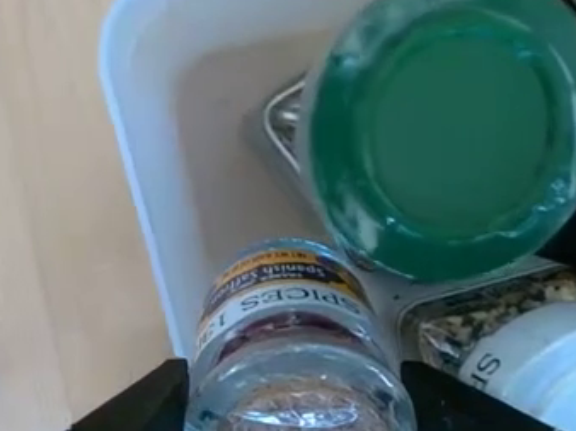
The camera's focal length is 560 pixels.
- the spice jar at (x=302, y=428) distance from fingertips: 2.3 cm.
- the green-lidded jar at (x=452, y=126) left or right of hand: Right.
